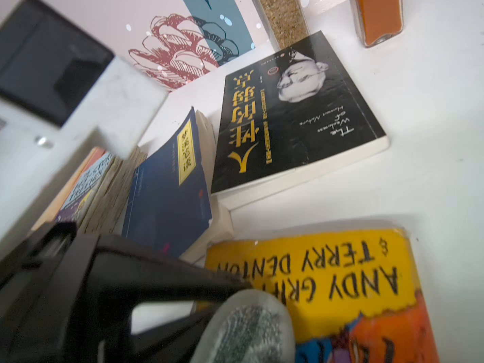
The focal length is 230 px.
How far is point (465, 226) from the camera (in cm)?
11.6
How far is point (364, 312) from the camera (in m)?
0.10
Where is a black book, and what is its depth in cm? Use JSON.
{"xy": [300, 126], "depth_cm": 20.1}
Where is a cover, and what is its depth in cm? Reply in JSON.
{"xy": [168, 216], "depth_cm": 19.9}
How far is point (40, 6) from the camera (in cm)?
7.5
